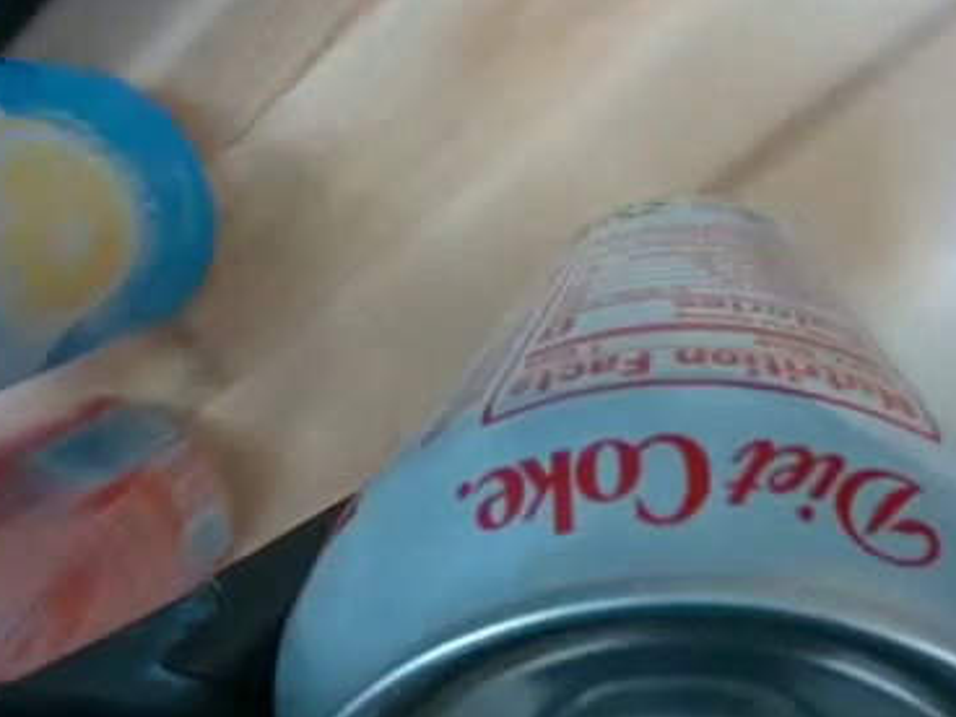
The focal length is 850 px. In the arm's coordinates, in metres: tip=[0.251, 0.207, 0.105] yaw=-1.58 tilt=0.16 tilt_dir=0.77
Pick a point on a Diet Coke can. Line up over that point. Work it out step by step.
Diet Coke can: at (705, 541)
Spot straight below the gripper: (672, 514)
Gap right in the picture: about 0.004 m
Gap up in the picture: about 0.020 m (measured parallel to the ground, though from here the point appears below the landing spot)
Picture right, in the arm's axes = (cos(yaw), sin(yaw)) = (cos(-1.58), sin(-1.58)) = (-0.009, -1.000)
Picture up, in the arm's axes = (-sin(yaw), cos(yaw)) = (1.000, -0.009)
Move = gap right * picture right + gap up * picture up = 0.004 * (-0.009, -1.000) + 0.020 * (1.000, -0.009) = (0.020, -0.004) m
Target = tip + move = (0.251, 0.207) + (0.020, -0.004) = (0.271, 0.203) m
Length of the move = sqrt(0.020^2 + (-0.004)^2) = 0.02040 m
Lined up before moving (within 0.02 m)? 0.02040 >= 0.02, so no
